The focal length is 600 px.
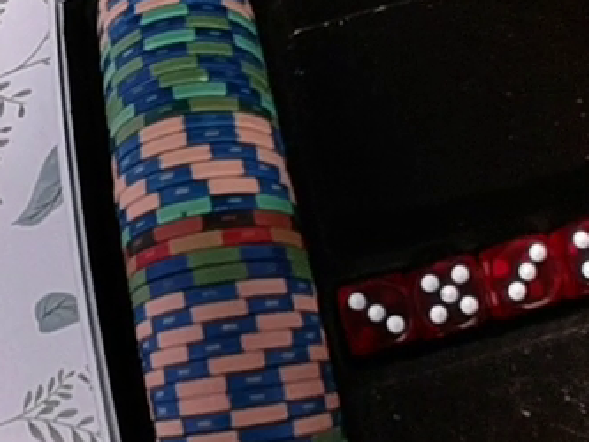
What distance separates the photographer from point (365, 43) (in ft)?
0.513

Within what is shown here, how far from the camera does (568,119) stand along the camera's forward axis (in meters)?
0.144

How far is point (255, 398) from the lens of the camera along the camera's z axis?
0.350 ft

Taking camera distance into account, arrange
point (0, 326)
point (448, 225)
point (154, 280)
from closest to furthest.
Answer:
point (154, 280) → point (448, 225) → point (0, 326)

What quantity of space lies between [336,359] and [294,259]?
2.6cm

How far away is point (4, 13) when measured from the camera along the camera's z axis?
188mm

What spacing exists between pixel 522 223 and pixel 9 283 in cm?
14.3

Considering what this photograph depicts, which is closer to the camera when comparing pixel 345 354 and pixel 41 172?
pixel 345 354

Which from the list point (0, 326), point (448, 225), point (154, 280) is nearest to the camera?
point (154, 280)

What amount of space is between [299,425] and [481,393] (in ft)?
0.165

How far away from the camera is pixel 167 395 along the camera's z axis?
110 mm

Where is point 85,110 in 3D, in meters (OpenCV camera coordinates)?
(-0.050, -0.026, 0.136)

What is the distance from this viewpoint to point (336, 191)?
145 mm

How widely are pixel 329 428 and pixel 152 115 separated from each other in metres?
0.072

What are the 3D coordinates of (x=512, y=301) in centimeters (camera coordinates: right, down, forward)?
(4.7, 1.7, 12.4)

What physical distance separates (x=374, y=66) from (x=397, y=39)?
1.0 cm

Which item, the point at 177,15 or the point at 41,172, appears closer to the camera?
the point at 177,15

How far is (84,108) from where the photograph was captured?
5.35 inches

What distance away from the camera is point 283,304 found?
115 millimetres

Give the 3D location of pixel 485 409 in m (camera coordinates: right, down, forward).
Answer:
(0.045, 0.044, 0.133)

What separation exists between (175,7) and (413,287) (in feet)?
0.263

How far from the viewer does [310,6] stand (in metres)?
0.152

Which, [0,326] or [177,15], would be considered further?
[0,326]
